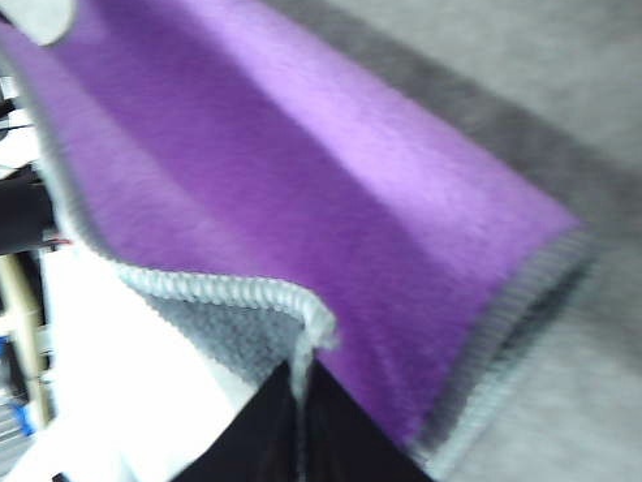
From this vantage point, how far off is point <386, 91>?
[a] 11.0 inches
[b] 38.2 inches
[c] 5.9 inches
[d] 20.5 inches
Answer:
c
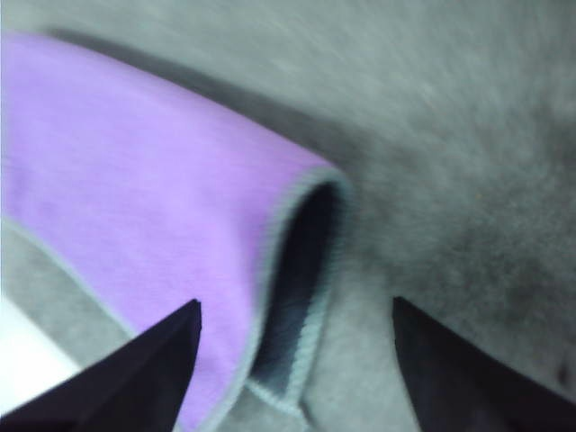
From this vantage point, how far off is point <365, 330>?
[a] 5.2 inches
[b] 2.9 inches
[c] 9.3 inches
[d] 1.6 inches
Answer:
a
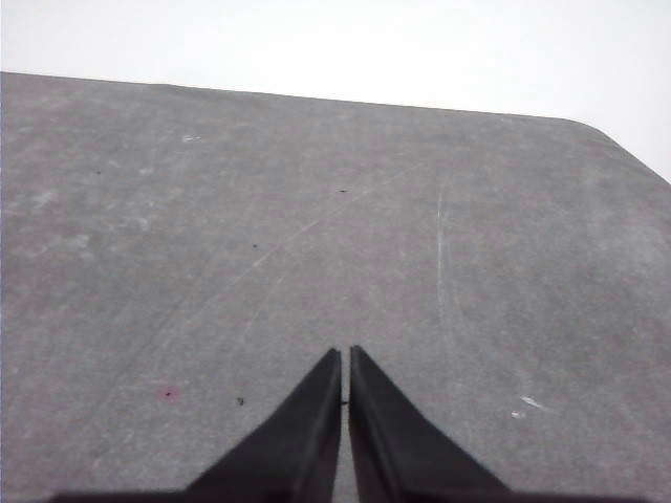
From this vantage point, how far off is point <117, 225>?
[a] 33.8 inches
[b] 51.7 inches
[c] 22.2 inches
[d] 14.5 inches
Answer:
d
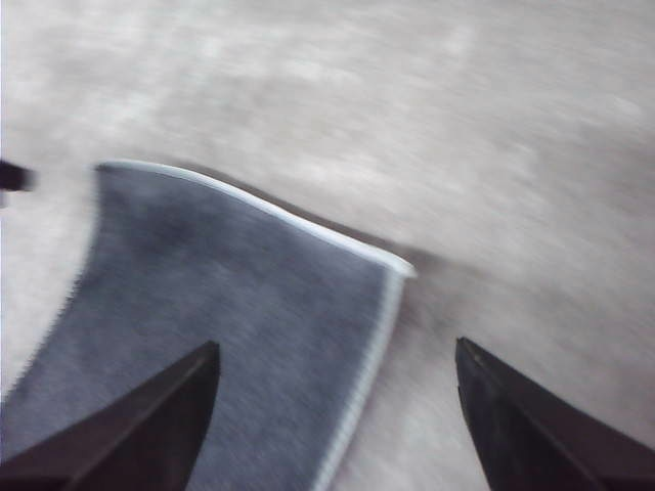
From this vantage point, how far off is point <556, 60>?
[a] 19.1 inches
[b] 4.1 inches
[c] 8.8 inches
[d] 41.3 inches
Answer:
c
